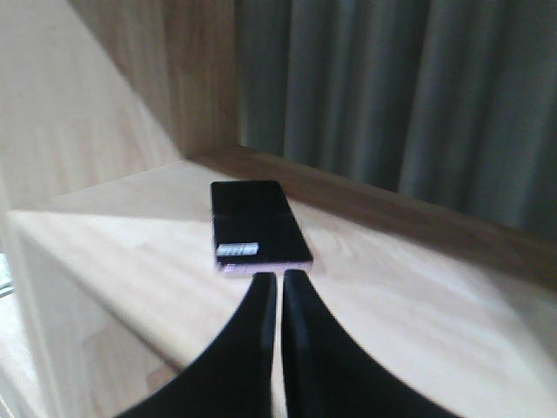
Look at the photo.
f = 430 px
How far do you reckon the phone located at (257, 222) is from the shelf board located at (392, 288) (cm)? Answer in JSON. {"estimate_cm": 13.9}
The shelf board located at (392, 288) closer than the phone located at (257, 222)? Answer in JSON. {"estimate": true}
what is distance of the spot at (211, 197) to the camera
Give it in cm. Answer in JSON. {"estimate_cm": 45.8}
